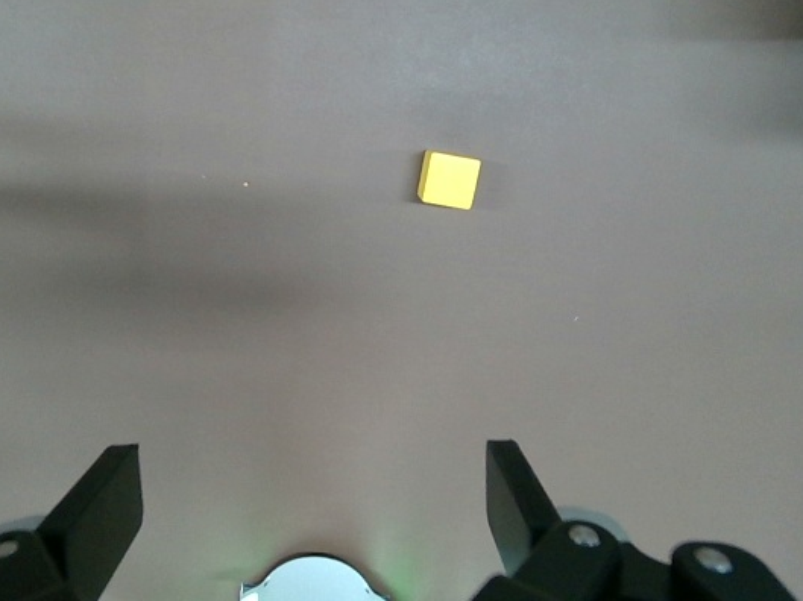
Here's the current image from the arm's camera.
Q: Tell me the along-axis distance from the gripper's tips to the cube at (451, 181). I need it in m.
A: 0.425
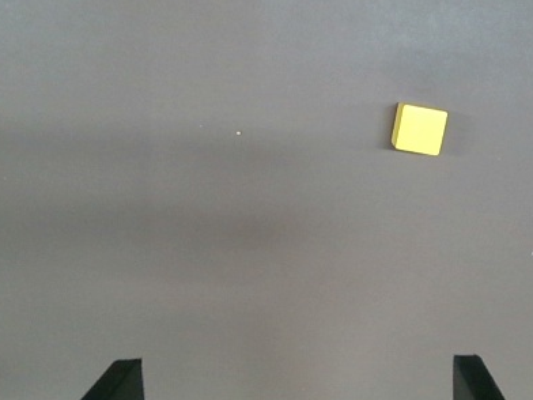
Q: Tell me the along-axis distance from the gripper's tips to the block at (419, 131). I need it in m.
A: 0.428
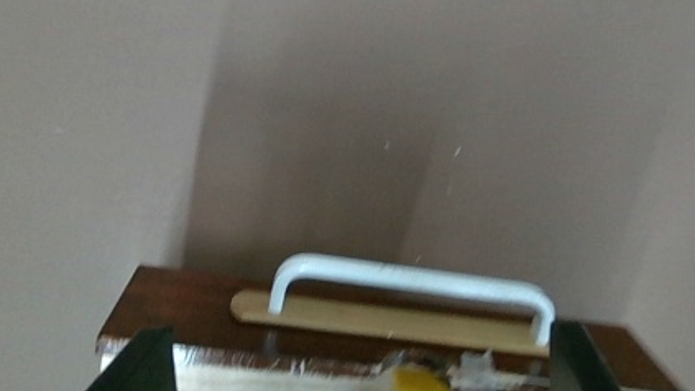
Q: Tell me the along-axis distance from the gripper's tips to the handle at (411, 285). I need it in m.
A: 0.184
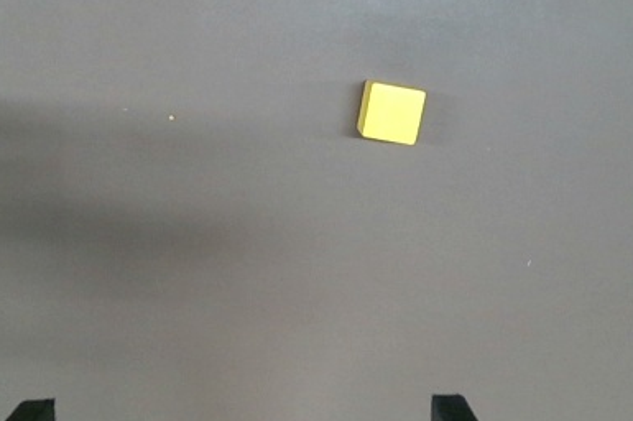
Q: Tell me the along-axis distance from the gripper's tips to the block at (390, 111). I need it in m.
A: 0.425
